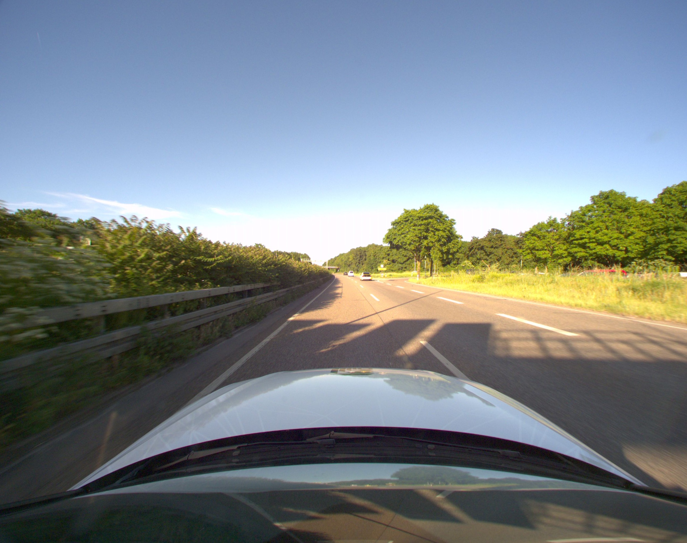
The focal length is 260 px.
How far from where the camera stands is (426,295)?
16645mm

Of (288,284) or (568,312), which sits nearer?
(568,312)

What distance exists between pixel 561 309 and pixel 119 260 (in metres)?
14.1

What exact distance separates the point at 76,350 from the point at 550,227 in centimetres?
5501

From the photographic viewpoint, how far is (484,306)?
11.1 m

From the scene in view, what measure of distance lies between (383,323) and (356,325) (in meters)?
0.88

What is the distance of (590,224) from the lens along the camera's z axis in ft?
125

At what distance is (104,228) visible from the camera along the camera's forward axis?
5542 mm

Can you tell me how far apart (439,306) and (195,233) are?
31.1 feet

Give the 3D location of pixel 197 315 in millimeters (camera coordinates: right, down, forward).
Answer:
(-3162, 950, 5394)

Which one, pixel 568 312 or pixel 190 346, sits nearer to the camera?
pixel 190 346

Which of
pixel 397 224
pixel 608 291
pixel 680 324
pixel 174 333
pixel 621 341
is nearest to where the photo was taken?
pixel 174 333

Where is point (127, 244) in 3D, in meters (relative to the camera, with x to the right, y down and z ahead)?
(-4.68, -0.54, 5.43)

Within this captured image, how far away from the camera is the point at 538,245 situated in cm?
4284

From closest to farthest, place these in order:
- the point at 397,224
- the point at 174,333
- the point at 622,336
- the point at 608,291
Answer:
1. the point at 174,333
2. the point at 622,336
3. the point at 608,291
4. the point at 397,224

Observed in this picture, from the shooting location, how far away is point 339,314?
9338mm

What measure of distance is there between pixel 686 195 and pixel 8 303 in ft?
157

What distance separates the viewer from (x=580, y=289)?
14845 millimetres

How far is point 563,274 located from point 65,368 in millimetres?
27008

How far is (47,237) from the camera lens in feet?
9.25

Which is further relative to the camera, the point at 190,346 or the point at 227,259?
the point at 227,259

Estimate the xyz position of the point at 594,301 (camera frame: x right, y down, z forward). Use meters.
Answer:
(10.45, 1.32, 10.91)

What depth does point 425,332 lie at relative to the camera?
6.57m
